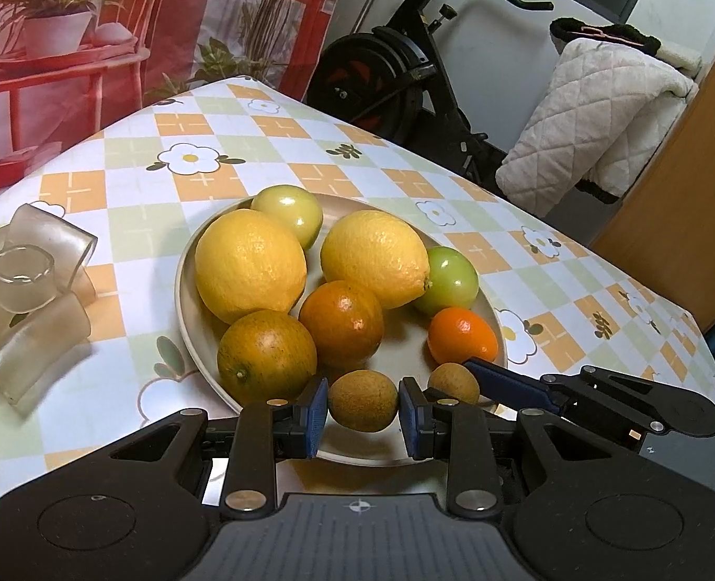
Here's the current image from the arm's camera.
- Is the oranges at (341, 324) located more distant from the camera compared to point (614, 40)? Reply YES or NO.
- NO
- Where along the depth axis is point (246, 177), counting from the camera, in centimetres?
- about 30.8 cm
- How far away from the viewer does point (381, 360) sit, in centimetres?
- about 22.1 cm
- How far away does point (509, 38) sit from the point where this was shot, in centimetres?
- about 106.9 cm
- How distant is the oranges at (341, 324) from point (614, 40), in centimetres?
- about 101.5 cm
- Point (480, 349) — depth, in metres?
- about 0.211 m
